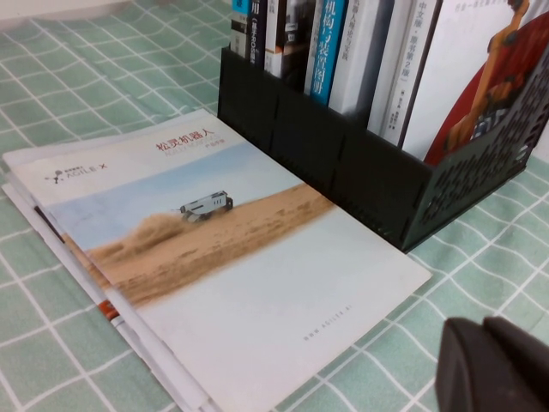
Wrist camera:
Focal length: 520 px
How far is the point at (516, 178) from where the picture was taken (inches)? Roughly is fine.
Approx. 24 inches
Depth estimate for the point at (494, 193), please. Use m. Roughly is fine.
Approx. 0.57 meters
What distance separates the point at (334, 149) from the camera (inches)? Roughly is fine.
Approx. 19 inches
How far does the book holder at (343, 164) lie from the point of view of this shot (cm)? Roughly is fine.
Approx. 48 centimeters
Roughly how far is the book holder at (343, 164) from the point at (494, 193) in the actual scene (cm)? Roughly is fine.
Approx. 20 centimeters
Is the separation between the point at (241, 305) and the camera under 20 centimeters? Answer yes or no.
No
